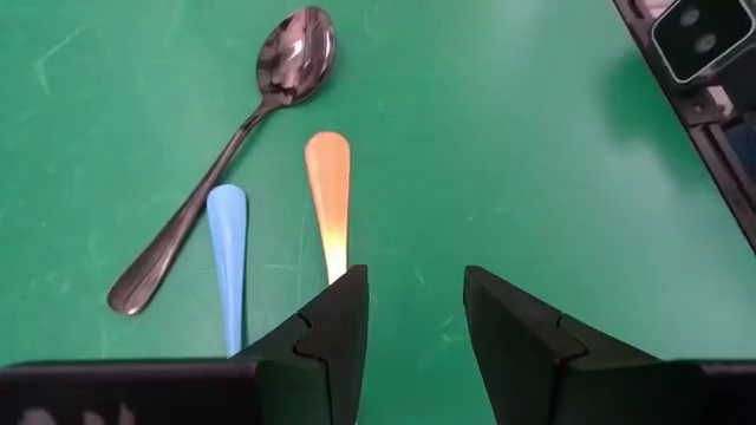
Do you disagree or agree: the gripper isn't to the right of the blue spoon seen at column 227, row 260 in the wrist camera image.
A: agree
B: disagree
B
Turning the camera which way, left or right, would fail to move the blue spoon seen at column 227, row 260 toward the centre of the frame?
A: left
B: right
B
